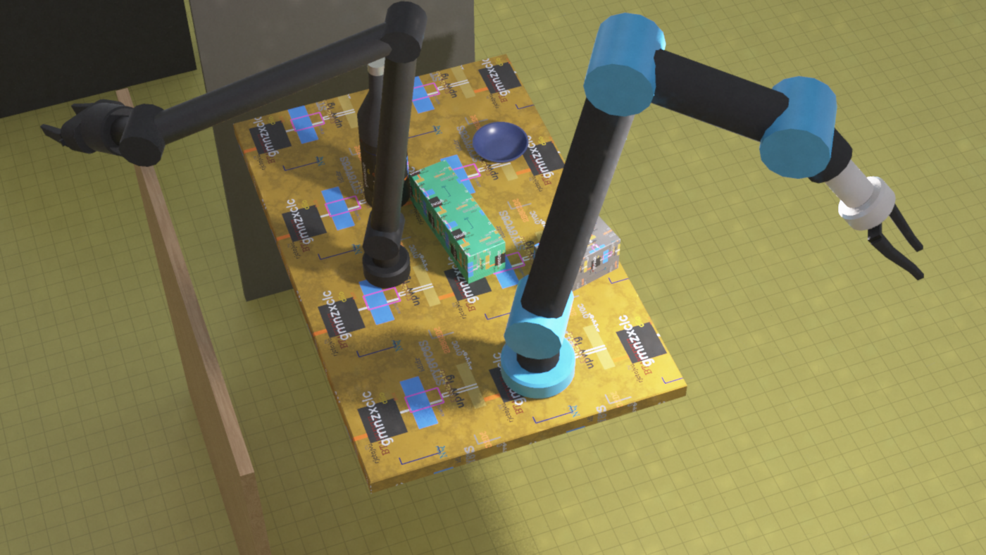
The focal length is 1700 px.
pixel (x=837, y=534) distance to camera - 3.25 metres.
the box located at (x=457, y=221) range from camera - 2.71 metres.
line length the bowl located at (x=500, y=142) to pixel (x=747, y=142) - 1.16 metres.
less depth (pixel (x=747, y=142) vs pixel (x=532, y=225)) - Pixel (x=532, y=225).
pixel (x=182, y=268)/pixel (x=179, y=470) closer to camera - Pixel (x=182, y=268).
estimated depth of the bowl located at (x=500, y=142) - 2.91 metres.
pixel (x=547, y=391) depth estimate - 2.56 metres.
